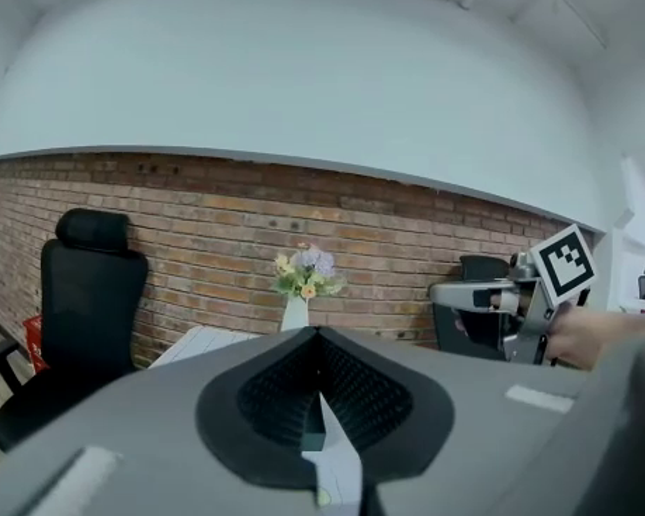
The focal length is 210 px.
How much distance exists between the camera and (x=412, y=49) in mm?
647

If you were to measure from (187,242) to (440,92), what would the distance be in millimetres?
1240

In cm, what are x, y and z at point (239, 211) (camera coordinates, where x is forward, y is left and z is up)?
(76.3, 31.8, 17.2)

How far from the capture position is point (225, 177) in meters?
0.744

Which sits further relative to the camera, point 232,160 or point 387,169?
point 232,160

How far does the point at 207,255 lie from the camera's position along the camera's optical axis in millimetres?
762

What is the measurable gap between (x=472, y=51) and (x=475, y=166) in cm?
74.9

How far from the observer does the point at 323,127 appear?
0.639 m

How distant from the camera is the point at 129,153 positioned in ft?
2.217

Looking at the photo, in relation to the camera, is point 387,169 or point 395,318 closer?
point 387,169

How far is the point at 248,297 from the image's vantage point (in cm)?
79.4

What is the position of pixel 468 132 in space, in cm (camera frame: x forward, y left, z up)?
(71.2, -64.0, 51.4)

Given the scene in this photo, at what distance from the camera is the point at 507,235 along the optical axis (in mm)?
924

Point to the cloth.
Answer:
(337, 467)

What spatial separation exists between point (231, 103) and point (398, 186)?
0.732 m

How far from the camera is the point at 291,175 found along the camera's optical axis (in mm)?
773

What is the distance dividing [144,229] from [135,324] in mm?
420

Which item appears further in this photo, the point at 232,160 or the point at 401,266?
the point at 401,266
